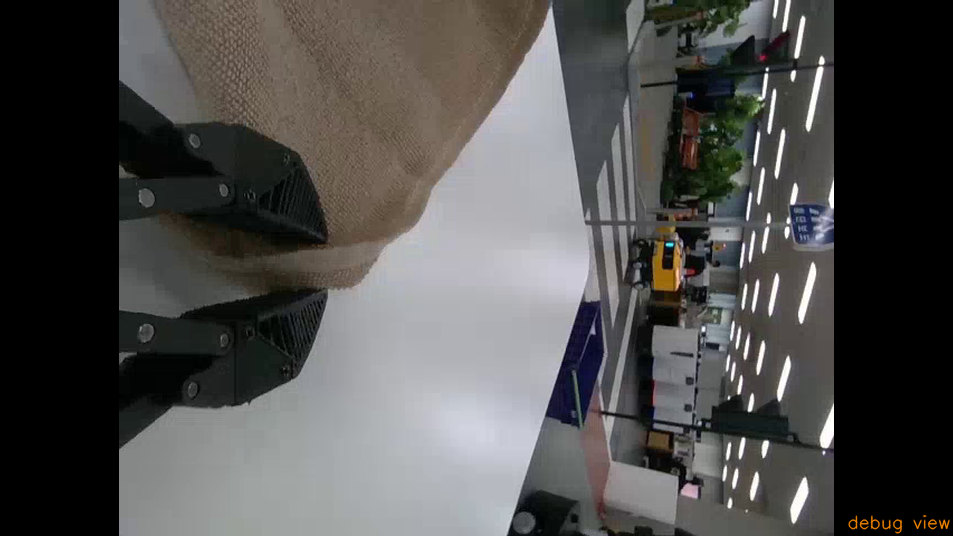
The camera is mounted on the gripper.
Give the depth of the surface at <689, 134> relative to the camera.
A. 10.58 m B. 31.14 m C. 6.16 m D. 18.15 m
A. 10.58 m
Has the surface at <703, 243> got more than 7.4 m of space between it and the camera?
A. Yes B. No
A. Yes
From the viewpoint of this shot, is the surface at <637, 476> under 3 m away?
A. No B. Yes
A. No
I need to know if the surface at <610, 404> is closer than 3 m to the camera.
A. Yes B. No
B. No
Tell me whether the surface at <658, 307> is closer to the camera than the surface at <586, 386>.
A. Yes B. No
B. No
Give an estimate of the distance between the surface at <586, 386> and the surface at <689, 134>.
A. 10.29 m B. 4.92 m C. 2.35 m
A. 10.29 m
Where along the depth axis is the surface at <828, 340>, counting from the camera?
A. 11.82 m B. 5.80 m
B. 5.80 m
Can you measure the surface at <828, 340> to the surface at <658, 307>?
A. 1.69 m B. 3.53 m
B. 3.53 m
